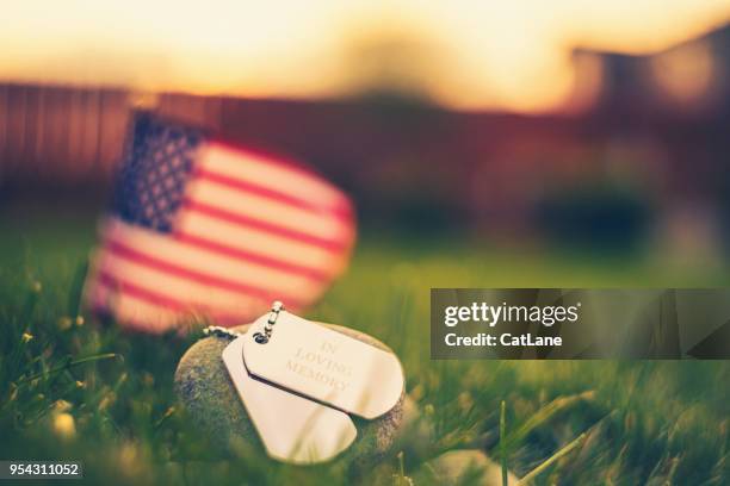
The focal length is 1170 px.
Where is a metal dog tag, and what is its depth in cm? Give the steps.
Position in the image: (323, 365)
Opposite edges: (243, 336), (401, 393)
Size in the image = √((401 - 243)² + (393 - 336)²) = 168 px
Real size ≈ 5.3 cm
Distance from the camera = focal length · real size / size in the image = 1170 · 5.3 / 168 = 36.9 cm
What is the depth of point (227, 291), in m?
0.497
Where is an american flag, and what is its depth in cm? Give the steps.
Position in the image: (212, 231)
Opposite edges: (100, 236), (353, 226)
Size in the image = √((353 - 100)² + (236 - 226)²) = 253 px
Real size ≈ 10.6 cm
Distance from the camera = focal length · real size / size in the image = 1170 · 10.6 / 253 = 49.0 cm
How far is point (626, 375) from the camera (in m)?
0.444
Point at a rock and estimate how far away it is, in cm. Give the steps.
Position in the image: (230, 410)
Opposite edges: (175, 384), (397, 431)
Size in the image = √((397 - 175)² + (431 - 384)²) = 227 px
Real size ≈ 7.1 cm
Distance from the camera = focal length · real size / size in the image = 1170 · 7.1 / 227 = 36.6 cm
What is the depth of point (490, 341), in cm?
43.0
